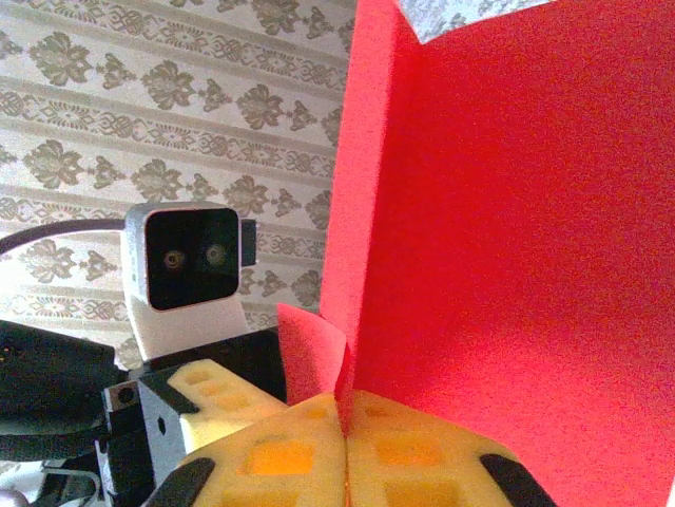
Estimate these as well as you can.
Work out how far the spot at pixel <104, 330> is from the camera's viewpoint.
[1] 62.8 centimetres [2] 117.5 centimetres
1
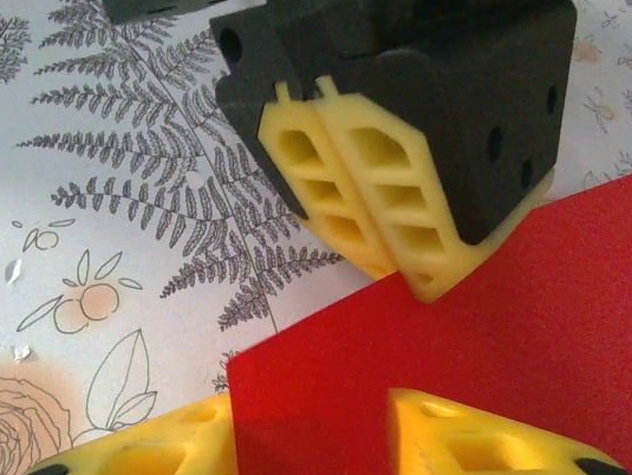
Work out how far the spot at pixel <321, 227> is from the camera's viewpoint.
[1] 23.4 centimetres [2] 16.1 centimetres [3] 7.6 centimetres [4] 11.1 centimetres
4
